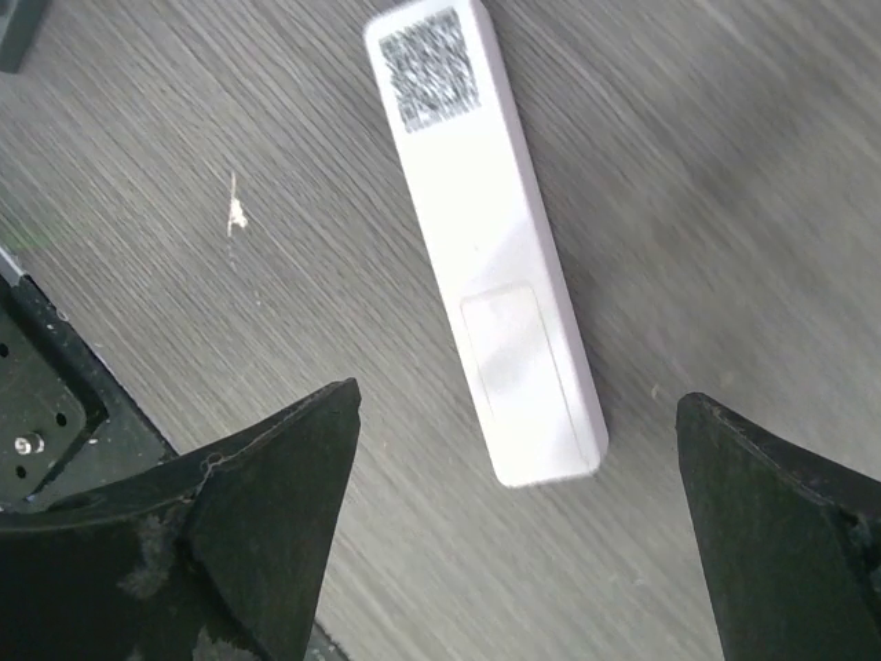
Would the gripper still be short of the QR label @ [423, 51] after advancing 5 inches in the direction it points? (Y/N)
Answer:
N
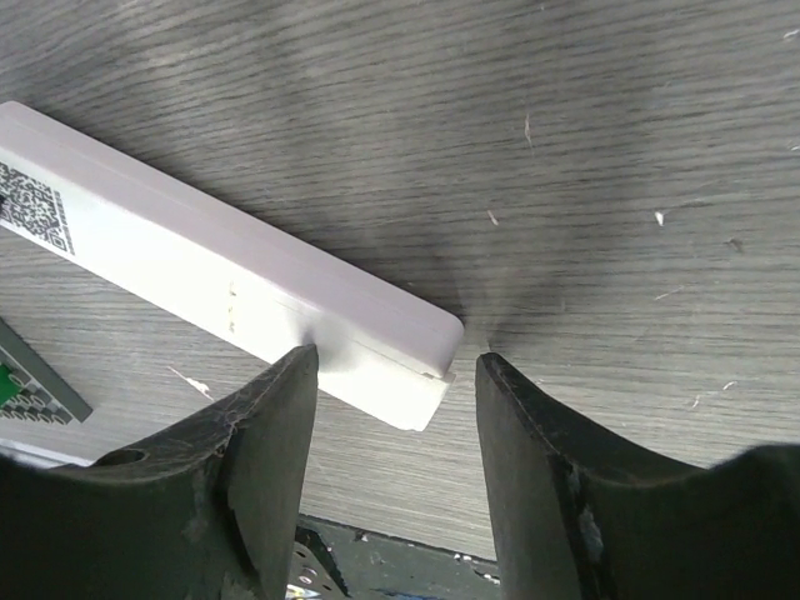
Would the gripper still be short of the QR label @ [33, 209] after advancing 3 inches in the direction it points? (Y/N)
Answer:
N
